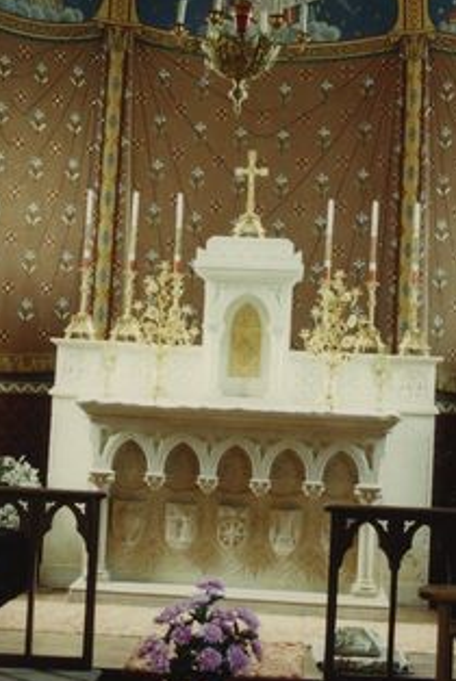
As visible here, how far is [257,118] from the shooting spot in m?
12.1

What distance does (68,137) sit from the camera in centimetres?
1184

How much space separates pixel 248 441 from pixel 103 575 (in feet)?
4.76

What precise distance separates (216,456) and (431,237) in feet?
9.62

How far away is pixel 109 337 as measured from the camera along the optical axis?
1189cm

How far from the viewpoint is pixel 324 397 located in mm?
10363

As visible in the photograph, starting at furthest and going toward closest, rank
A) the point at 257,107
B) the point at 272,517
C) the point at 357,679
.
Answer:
the point at 257,107 > the point at 272,517 > the point at 357,679

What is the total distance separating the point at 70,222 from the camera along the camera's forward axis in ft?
38.8

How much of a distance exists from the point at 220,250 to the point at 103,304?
181 cm

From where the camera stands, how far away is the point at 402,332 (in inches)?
456

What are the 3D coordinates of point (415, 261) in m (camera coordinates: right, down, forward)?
(1.60, -0.67, 11.63)

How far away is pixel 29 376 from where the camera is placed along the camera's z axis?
11.6 m

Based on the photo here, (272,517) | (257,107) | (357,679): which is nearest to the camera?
(357,679)

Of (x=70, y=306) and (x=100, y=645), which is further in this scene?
(x=70, y=306)

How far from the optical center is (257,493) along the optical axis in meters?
10.1

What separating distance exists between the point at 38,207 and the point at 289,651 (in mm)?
4973

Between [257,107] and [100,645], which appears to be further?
[257,107]

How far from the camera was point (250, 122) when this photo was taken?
39.6 ft

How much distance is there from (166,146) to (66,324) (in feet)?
5.92

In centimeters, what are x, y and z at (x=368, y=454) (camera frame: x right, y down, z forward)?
(102, 82, 1008)

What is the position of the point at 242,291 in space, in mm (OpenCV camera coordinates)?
(107, -373, 10436)

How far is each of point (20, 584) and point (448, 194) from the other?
4722 millimetres
